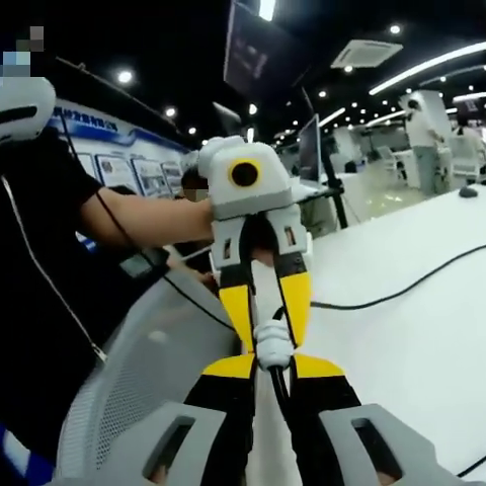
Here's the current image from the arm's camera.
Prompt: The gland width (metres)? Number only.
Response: 0.019

